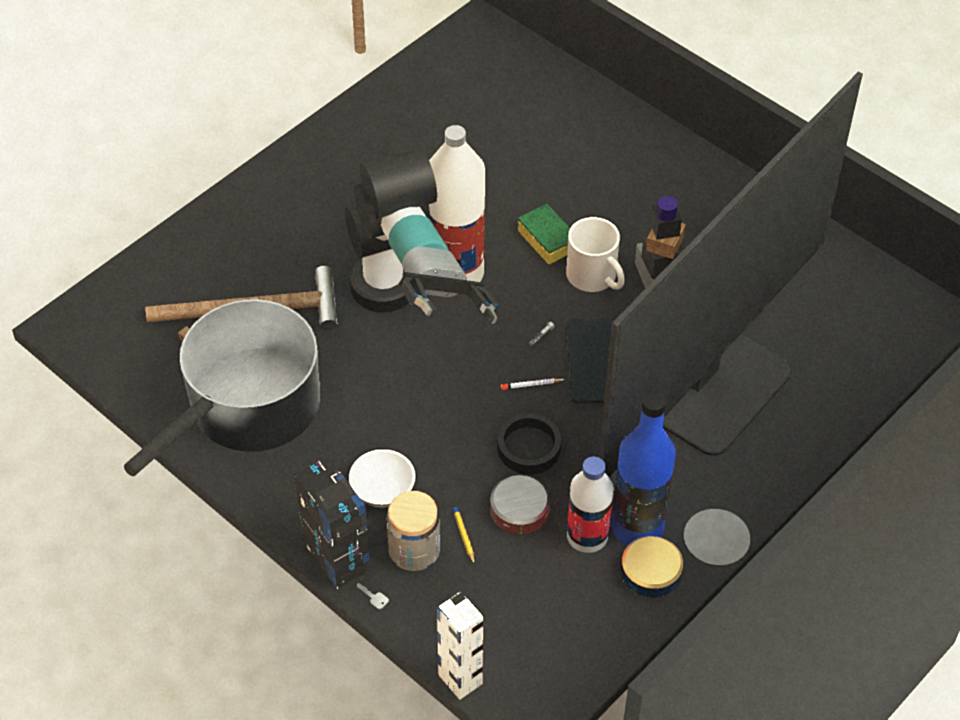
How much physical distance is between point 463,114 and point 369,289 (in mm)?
445

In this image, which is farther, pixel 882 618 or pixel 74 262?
pixel 74 262

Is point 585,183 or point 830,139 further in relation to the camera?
point 585,183

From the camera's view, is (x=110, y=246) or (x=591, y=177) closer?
(x=591, y=177)

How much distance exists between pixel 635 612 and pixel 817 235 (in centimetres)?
67.6

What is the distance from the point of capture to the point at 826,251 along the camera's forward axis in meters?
2.972

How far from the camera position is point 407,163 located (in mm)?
2568

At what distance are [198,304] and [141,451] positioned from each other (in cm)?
37.6

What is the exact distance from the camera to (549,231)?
2.953 m

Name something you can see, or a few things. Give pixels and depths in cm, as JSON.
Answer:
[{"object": "hammer", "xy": [287, 300], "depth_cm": 287.4}]

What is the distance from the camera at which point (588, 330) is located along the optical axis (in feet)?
9.383

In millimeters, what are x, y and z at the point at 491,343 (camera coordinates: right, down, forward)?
(18, -26, 2854)

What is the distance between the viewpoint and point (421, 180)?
2.566 m

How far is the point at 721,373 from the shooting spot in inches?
110.54

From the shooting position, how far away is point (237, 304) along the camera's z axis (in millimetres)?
2756

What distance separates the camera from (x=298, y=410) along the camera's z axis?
269.7 cm

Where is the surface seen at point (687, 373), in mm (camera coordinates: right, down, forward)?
(299, 19, 2659)

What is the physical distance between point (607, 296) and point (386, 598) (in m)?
0.643
